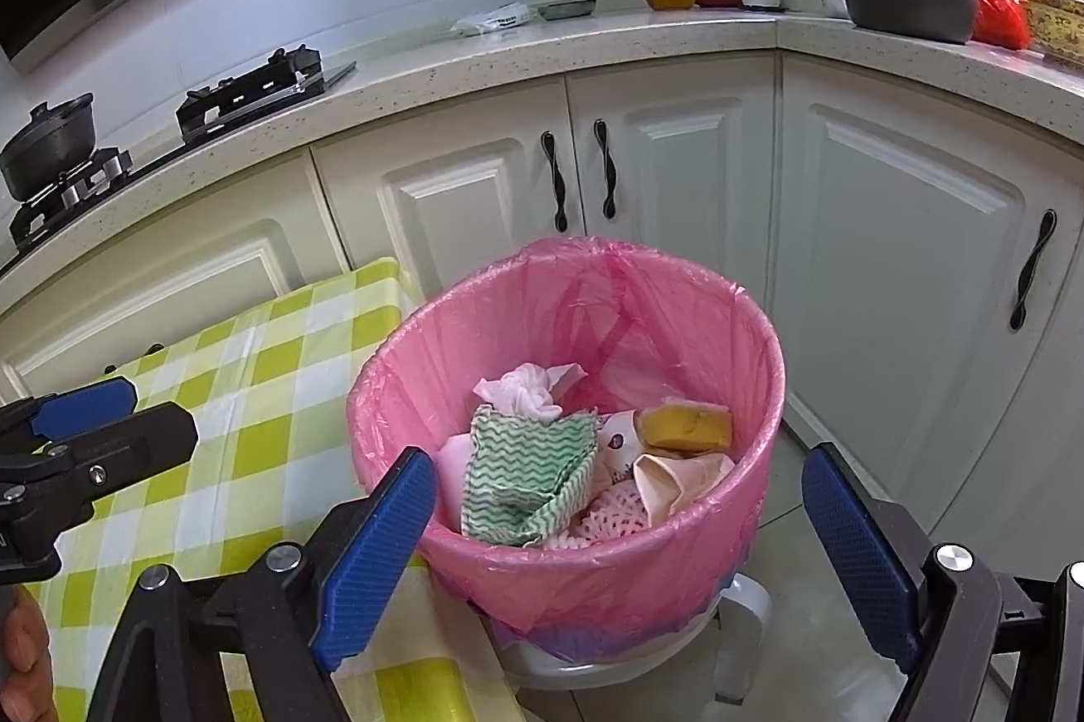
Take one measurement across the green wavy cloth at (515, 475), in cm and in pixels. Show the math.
Actual size ~ 7.8 cm
Endpoints: (466, 470), (589, 483)
Size in pixels = sqrt((589 - 466)**2 + (483 - 470)**2) = 124 px
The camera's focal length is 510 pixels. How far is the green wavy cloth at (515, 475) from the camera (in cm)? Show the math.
Distance from the camera = focal length * actual size / size in pixels = 510 * 7.8 / 124 = 32.1 cm
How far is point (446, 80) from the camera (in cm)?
45.0
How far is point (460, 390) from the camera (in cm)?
35.4
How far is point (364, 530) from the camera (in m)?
0.080
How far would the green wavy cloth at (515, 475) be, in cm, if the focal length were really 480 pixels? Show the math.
Distance from the camera = focal length * actual size / size in pixels = 480 * 7.8 / 124 = 30.2 cm
